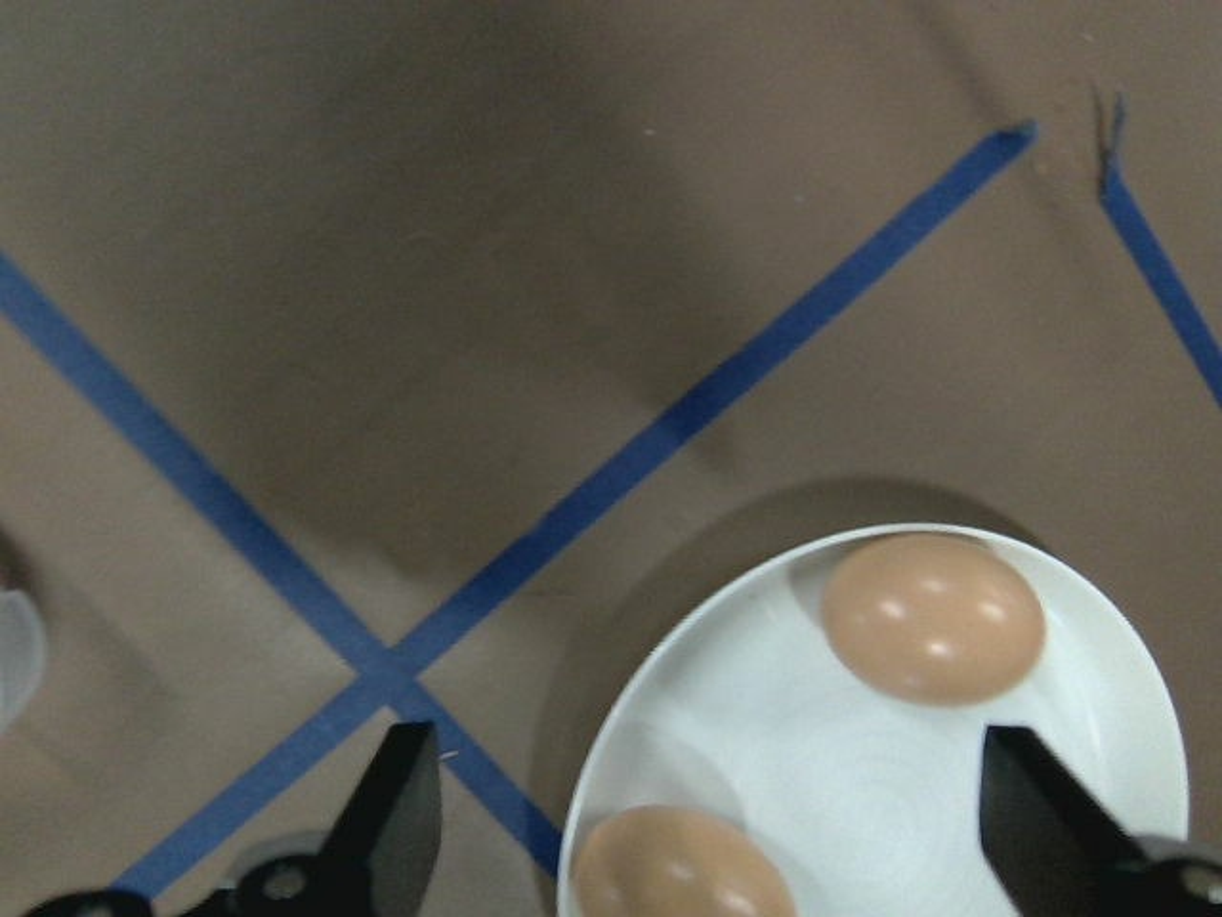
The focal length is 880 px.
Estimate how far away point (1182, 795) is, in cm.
25.5
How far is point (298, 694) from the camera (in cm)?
22.0
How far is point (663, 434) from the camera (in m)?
0.233
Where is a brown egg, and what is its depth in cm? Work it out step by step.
Pixel: (930, 619)
Edges: (824, 603), (1043, 634)
Size in the image = √((1043 - 824)² + (634 - 603)²) = 221 px
Actual size ≈ 5.6 cm
Depth = focal length · actual size / size in the image = 880 · 5.6 / 221 = 22.3 cm
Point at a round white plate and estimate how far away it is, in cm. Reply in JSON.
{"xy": [745, 725], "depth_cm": 24.1}
